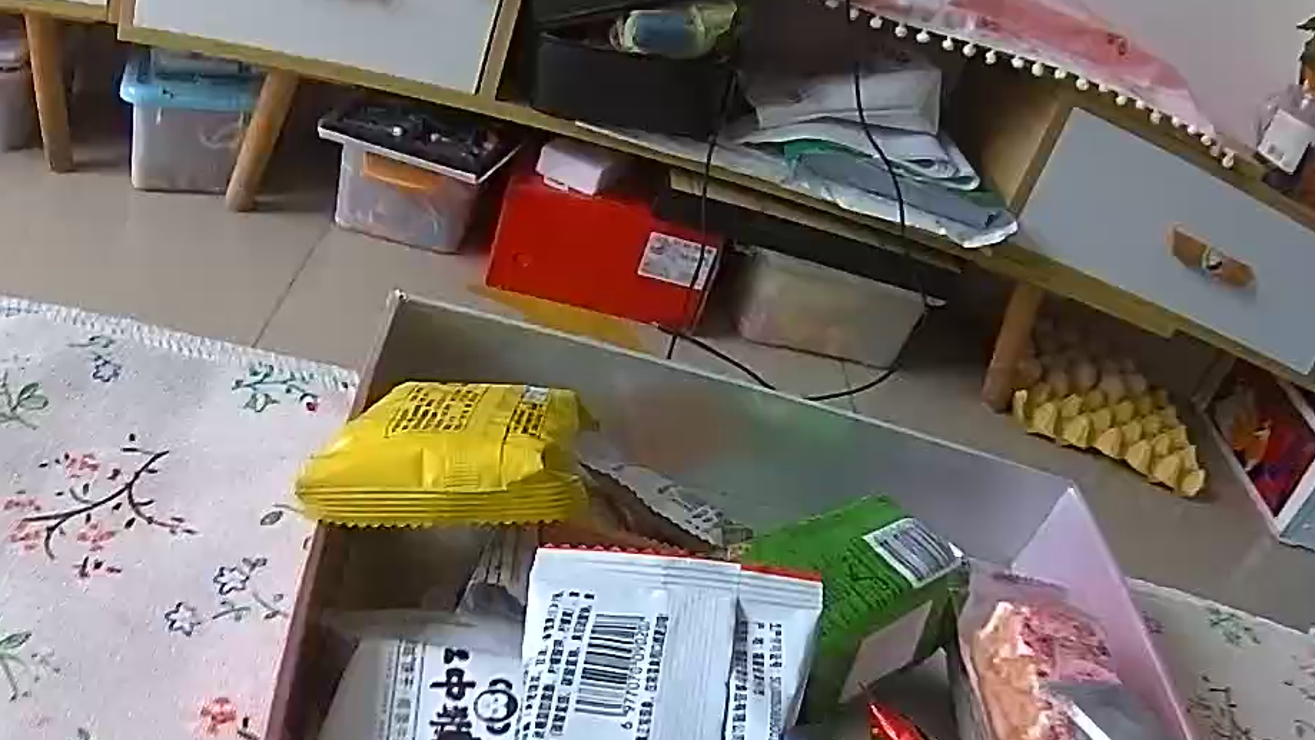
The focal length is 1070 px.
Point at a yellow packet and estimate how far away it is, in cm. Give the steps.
Pixel: (435, 448)
Edge pixels: (315, 454), (573, 454)
Size in pixels = 573 - 315 = 258 px
Physical size ≈ 5.7 cm
Distance = focal length · physical size / size in pixels = 1070 · 5.7 / 258 = 23.6 cm
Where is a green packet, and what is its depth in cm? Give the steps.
Pixel: (889, 577)
Edge pixels: (834, 510), (896, 670)
Size in pixels = √((896 - 834)² + (670 - 510)²) = 172 px
Physical size ≈ 4.7 cm
Distance = focal length · physical size / size in pixels = 1070 · 4.7 / 172 = 29.2 cm
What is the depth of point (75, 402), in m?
0.290
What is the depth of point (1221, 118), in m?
1.047
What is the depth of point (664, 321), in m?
1.069
